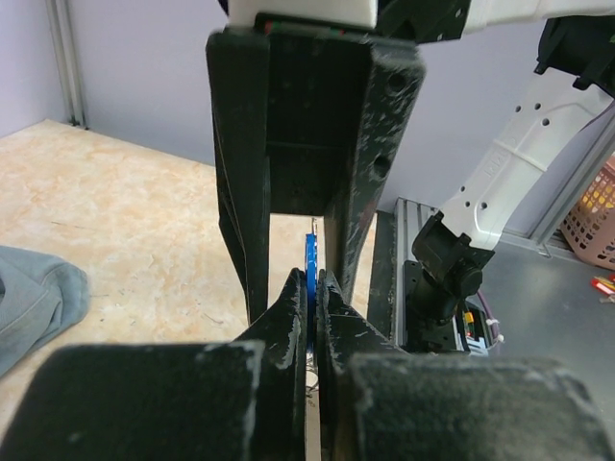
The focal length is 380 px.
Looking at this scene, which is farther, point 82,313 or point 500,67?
point 500,67

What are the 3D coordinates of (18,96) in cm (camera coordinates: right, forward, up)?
(-54.7, 69.2, 25.1)

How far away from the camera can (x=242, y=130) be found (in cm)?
13.6

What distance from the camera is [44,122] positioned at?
0.752m

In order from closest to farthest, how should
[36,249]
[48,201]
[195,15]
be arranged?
1. [36,249]
2. [48,201]
3. [195,15]

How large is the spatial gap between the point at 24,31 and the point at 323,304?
0.850m

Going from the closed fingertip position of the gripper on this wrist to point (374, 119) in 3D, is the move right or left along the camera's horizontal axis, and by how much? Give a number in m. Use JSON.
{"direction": "right", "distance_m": 0.022}

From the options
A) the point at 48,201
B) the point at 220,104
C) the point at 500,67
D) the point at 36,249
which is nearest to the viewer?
the point at 220,104

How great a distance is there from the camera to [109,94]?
79.2 centimetres

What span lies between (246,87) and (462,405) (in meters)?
0.122

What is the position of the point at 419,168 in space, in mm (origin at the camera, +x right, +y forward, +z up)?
(216, 757, 126)

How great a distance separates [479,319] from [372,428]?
1.931 ft

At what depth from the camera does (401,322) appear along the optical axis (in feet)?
1.701

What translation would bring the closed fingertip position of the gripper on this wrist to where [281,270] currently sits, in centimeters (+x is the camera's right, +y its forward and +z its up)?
(-4.7, 40.6, -3.9)

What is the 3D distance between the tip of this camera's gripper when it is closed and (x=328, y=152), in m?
0.059

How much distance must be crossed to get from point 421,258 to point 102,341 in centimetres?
38.5

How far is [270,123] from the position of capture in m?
0.155

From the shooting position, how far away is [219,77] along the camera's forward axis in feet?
0.411

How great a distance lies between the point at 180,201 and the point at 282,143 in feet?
1.703

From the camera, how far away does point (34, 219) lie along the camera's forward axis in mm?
531

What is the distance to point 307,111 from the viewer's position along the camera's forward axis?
153 millimetres

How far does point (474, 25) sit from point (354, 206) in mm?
173

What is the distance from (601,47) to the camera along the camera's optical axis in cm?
33.1

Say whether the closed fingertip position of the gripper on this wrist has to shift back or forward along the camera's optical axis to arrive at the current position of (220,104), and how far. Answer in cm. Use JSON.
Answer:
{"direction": "back", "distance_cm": 1.8}

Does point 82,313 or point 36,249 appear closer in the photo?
point 82,313

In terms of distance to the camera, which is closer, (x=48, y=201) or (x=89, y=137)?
(x=48, y=201)

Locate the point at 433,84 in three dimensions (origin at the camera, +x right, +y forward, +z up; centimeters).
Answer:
(21.6, 66.3, 26.0)
